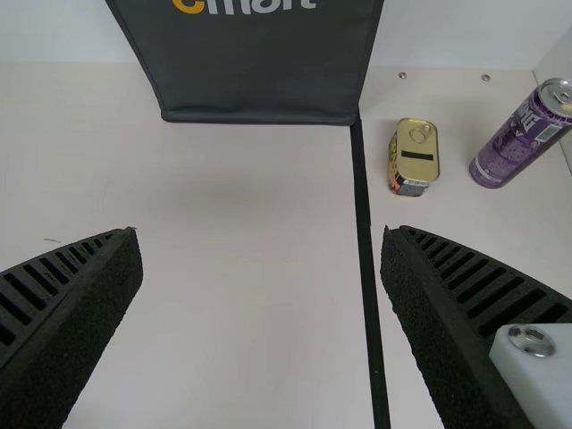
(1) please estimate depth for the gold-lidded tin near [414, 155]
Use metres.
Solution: 0.462 m
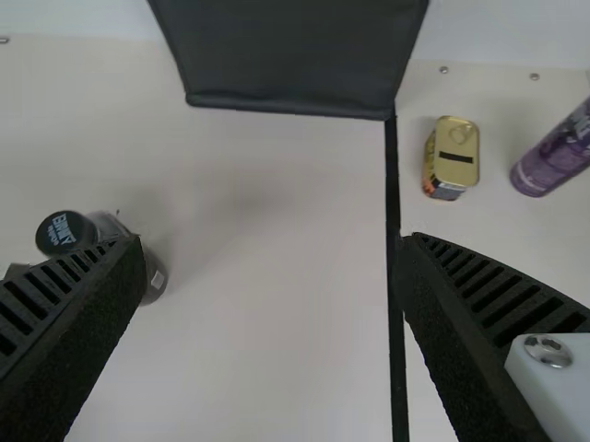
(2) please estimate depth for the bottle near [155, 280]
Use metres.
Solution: 0.398 m
